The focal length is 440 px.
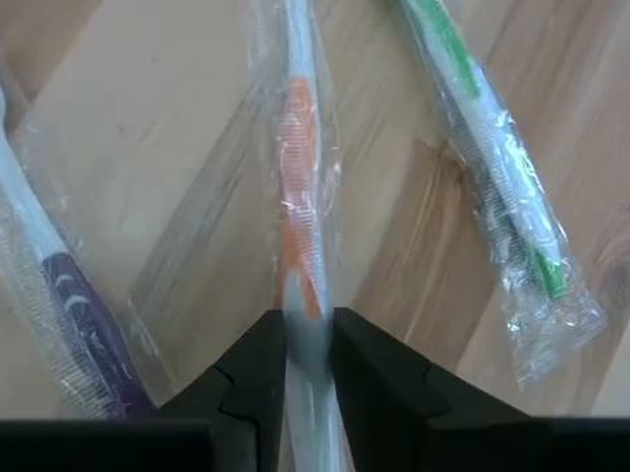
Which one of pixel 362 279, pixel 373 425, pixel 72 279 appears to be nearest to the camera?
pixel 373 425

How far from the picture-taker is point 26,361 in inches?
3.75

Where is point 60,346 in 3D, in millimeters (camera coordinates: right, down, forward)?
(-59, 26, 96)

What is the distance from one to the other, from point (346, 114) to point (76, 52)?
0.07 metres

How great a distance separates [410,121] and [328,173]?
1.11 inches

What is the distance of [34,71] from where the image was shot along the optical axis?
0.10 metres

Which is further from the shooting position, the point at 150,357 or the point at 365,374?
the point at 150,357

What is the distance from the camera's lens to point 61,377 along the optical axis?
0.10 m

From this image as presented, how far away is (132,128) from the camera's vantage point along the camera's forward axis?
106 millimetres

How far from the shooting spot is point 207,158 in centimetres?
11.0

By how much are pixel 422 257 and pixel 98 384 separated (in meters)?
0.09

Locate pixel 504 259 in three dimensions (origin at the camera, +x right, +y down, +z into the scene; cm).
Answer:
(5.2, 0.7, 12.8)

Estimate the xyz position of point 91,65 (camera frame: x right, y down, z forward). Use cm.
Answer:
(-5.5, -4.2, 10.4)

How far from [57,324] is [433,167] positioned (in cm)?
10.4

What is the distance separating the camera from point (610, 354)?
136 mm

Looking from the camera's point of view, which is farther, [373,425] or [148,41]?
[148,41]

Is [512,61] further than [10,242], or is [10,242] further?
[512,61]

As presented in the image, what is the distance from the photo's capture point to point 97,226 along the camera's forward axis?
10.2cm

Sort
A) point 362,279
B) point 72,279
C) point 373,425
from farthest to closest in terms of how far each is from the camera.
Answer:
point 362,279, point 72,279, point 373,425

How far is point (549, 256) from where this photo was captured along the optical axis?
0.13m

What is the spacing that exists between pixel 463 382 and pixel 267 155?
7.1 cm

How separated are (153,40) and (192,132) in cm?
2.6

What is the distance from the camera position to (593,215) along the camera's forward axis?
13.8 centimetres
